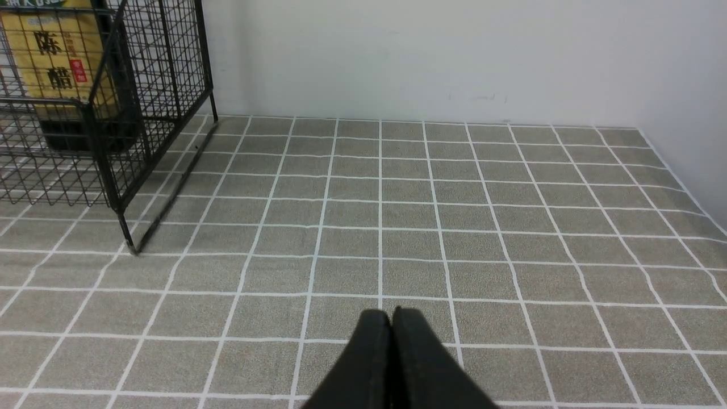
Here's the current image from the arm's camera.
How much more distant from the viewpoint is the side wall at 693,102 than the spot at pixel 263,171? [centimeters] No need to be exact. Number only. 8
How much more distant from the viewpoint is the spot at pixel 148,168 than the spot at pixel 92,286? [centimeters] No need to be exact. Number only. 5
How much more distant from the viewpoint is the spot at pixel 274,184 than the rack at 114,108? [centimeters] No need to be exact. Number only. 7
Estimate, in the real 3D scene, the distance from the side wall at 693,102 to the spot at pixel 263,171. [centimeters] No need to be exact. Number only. 46
